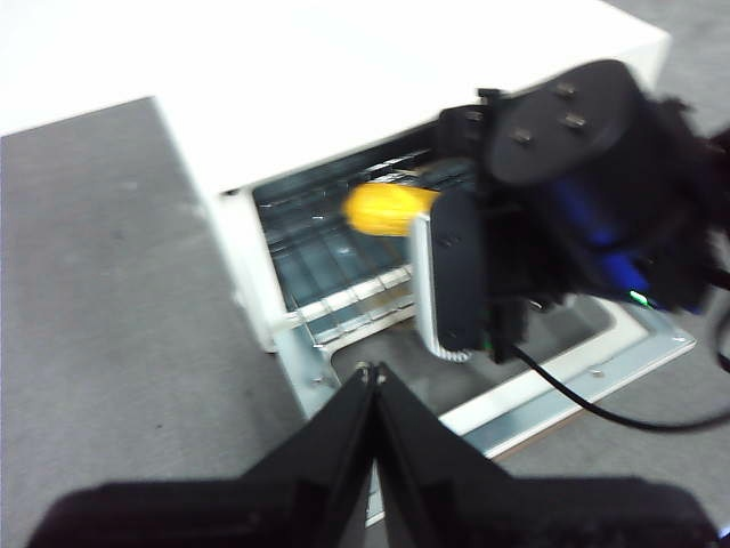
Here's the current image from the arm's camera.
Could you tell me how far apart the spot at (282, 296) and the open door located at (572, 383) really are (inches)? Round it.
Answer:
Looks like 9 inches.
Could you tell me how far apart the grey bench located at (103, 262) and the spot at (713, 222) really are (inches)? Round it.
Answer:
Looks like 21 inches.
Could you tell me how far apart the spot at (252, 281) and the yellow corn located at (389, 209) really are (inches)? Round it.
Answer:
Looks like 5 inches.
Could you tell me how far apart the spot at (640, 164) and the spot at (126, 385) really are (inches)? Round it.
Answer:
Looks like 17 inches.
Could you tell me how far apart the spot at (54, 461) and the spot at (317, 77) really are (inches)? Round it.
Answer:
Looks like 14 inches.
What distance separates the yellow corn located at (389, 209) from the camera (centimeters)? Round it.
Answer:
Close to 40 centimeters.
